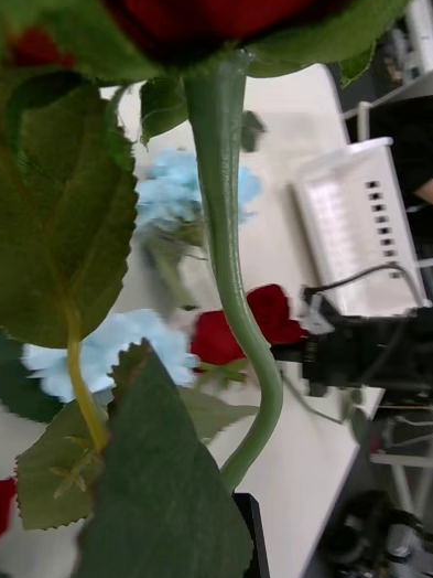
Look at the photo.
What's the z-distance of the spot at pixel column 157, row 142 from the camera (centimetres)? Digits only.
48.3
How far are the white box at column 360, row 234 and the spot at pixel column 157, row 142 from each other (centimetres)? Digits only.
58.9
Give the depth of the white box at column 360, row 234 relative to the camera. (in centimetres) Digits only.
93.3
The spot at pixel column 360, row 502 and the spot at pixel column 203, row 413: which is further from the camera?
spot at pixel column 360, row 502
